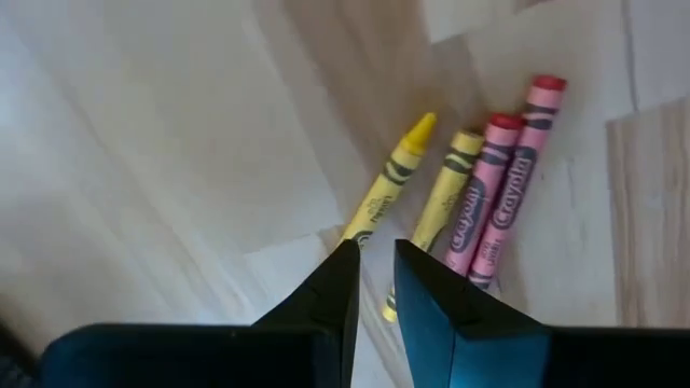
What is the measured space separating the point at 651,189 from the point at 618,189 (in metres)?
0.011

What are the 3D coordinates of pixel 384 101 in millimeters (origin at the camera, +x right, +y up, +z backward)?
(11, 29, -106)

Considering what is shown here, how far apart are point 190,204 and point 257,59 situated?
58mm

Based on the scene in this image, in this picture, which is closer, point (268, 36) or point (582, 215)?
point (268, 36)

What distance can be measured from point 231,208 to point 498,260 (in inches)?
3.91

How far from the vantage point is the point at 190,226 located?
13.1cm

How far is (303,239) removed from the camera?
13.1cm

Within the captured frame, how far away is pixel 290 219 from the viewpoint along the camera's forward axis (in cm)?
12.7

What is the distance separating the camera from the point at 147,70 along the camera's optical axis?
0.105 meters

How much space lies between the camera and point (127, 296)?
14.9 cm

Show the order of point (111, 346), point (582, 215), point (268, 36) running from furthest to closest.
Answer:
1. point (582, 215)
2. point (268, 36)
3. point (111, 346)

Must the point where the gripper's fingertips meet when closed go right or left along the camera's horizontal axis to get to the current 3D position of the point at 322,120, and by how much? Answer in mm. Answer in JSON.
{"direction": "left", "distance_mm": 18}

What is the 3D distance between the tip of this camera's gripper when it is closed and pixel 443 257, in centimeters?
3.2

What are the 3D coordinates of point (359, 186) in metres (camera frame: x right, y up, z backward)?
(0.004, 0.003, -0.120)

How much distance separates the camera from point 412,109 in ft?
0.350

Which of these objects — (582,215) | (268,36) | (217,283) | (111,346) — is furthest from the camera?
(217,283)

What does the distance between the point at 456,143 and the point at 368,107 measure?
1.15 inches

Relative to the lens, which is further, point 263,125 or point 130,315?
point 130,315

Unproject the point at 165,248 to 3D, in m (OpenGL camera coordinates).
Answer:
(-0.071, -0.020, -0.136)

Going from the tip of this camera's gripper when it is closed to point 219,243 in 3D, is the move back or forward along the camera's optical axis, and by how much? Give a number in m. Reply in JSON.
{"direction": "forward", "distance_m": 0.024}

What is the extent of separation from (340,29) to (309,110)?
2.5cm

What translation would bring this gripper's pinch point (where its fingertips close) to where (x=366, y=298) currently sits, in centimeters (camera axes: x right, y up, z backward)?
(-0.2, -2.2, -3.3)

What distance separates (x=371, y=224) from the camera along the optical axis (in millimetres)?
120

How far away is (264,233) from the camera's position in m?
0.130

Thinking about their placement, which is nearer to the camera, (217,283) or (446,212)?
(446,212)

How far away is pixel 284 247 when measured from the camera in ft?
0.436
